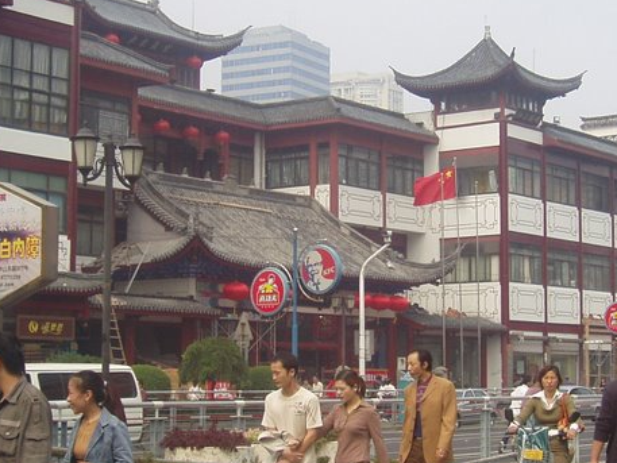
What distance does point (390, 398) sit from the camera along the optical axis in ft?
94.2

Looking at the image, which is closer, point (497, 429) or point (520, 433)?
point (520, 433)

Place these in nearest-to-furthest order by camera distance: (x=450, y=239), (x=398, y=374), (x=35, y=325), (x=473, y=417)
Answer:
(x=473, y=417)
(x=35, y=325)
(x=398, y=374)
(x=450, y=239)

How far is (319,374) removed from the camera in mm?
40368

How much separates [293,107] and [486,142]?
7763 mm

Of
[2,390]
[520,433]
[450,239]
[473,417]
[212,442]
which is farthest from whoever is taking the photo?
[450,239]

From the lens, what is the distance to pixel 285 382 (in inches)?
411

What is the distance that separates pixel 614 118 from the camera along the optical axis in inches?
2326

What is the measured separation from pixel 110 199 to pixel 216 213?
21.1 m

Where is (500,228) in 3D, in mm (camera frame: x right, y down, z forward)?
(7271, -100, 48387)

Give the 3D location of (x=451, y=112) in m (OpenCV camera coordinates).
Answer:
(5.74, -4.75, 51.28)

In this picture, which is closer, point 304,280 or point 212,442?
point 212,442

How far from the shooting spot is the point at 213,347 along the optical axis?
2801 centimetres

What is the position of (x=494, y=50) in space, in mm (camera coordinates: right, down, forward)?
(7523, -7295, 51689)

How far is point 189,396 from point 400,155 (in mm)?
24525

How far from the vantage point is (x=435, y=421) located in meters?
11.2

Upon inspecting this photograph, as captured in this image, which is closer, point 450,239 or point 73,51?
point 73,51

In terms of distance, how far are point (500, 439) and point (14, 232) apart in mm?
12989

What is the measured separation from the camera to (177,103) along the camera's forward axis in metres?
42.7

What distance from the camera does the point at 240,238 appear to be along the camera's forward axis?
39.1 metres

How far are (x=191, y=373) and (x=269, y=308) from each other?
4965 mm

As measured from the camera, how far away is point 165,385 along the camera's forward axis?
28.4m

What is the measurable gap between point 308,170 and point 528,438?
35.5m
